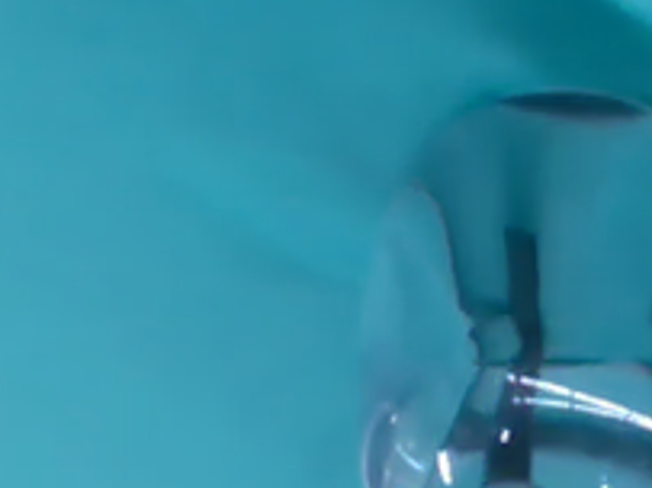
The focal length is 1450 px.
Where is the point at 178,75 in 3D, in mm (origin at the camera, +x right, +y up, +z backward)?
(-38, 44, -385)

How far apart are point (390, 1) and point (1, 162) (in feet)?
0.391

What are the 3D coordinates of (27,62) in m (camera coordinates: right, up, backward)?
(-0.075, 0.047, -0.389)

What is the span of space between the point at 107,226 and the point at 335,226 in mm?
63

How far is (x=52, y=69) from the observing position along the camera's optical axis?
0.389 meters

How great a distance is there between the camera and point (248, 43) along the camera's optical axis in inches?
14.78

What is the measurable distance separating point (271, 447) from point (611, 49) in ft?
0.602

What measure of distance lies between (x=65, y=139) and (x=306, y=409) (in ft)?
0.380

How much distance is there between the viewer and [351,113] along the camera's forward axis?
38.5 centimetres

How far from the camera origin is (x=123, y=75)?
388mm

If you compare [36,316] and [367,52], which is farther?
[36,316]

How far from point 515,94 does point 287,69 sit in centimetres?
5.9

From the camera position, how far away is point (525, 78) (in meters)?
0.368

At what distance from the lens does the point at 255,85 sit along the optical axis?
383 millimetres

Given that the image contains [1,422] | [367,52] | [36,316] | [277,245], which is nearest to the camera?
[367,52]

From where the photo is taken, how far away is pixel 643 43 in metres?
0.357

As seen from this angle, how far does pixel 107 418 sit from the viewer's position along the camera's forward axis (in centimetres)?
47.4

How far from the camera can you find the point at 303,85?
0.381 m

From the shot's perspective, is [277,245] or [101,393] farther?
[101,393]

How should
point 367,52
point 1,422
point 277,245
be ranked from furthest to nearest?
point 1,422, point 277,245, point 367,52

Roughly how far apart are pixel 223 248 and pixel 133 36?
0.071m

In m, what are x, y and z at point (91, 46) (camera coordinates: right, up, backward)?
(-0.059, 0.050, -0.383)
